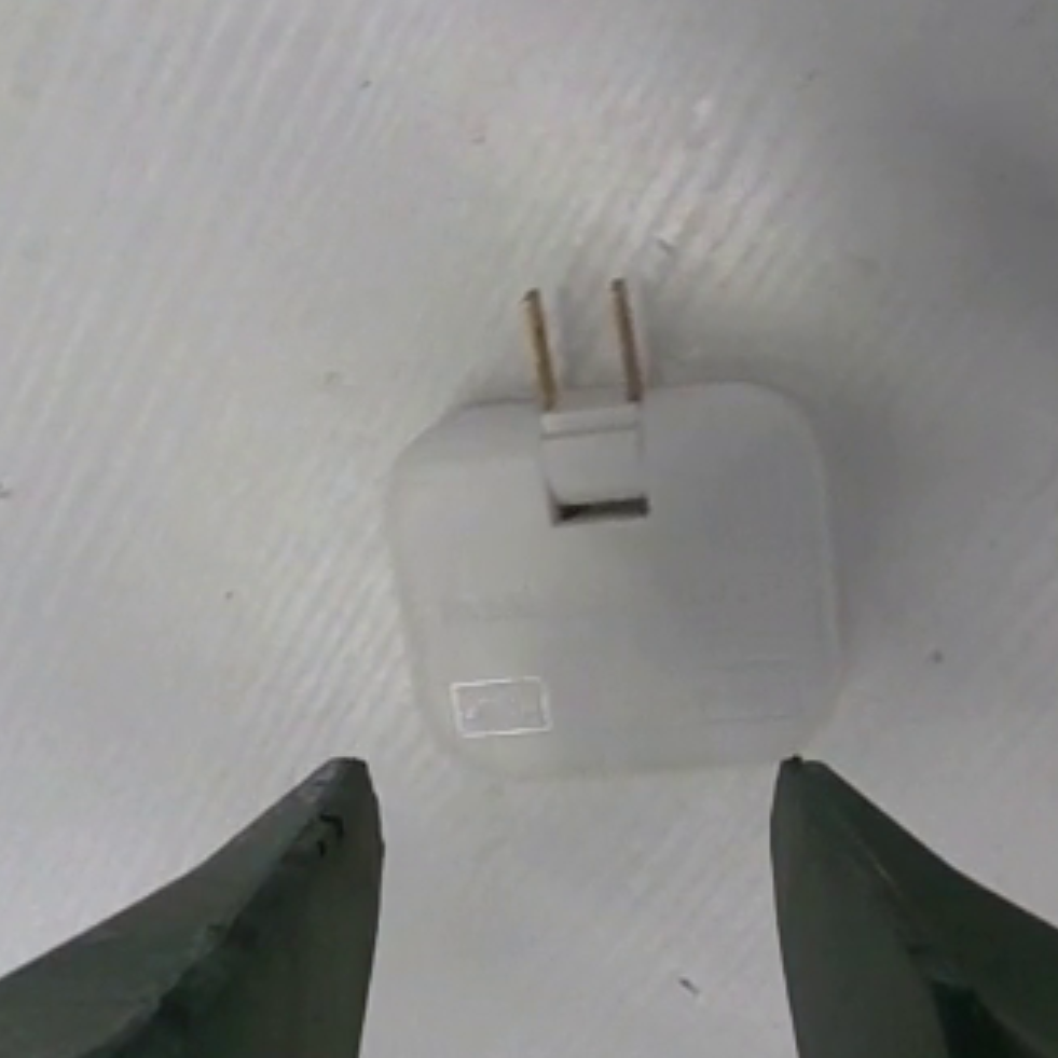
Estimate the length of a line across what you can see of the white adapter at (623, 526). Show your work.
True size ~ 6.4 cm
Edge pixels: (393, 541), (825, 514)
Size in the image = sqrt((825 - 393)**2 + (541 - 514)**2) = 433 px
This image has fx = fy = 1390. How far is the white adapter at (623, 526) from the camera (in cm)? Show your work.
Depth = focal length * true size / size in the image = 1390 * 6.4 / 433 = 20.5 cm
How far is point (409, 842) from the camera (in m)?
0.24
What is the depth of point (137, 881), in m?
0.25
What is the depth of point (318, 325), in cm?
21.5
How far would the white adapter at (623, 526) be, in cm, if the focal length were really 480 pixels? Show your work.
Depth = focal length * true size / size in the image = 480 * 6.4 / 433 = 7.1 cm
